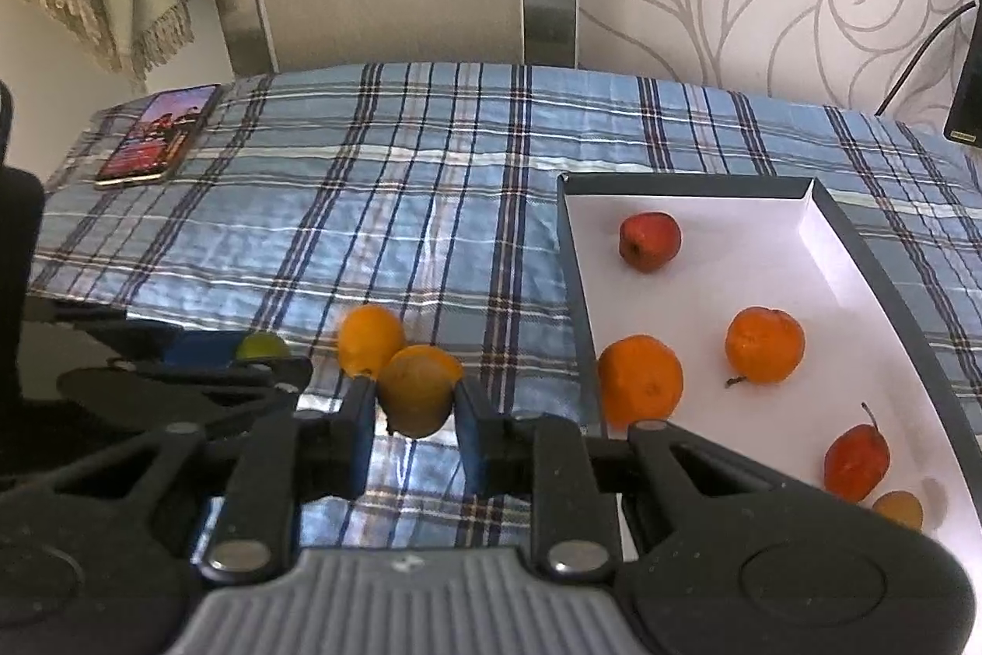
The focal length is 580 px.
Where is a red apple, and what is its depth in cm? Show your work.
Pixel: (649, 239)
Edges: (650, 211), (650, 273)
Size in the image = 273 - 211 = 62 px
Physical size ≈ 3.3 cm
Depth = focal length × physical size / size in the image = 580 × 3.3 / 62 = 30.9 cm
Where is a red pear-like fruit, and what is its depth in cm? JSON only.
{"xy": [854, 461], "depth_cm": 17.0}
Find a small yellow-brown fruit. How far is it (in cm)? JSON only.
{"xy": [417, 399], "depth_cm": 13.6}
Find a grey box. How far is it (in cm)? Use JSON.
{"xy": [581, 285], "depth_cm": 24.9}
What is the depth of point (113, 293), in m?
0.339
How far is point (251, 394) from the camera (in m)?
0.178
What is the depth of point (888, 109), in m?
0.498
